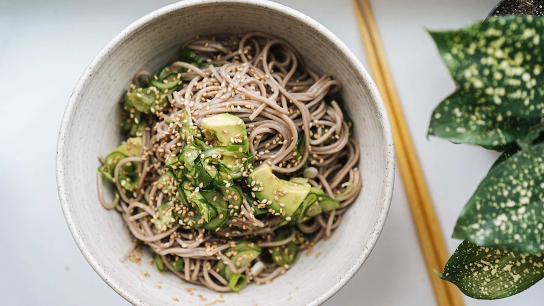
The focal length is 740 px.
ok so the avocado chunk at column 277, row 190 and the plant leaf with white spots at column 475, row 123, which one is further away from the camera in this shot The avocado chunk
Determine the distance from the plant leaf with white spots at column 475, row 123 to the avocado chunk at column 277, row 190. 13 cm
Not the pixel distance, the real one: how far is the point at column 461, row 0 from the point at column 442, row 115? 19 cm
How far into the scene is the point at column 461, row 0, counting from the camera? 53 cm
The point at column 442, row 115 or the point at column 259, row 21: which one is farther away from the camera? The point at column 259, row 21
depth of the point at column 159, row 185 47 cm
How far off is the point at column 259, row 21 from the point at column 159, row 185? 12 cm
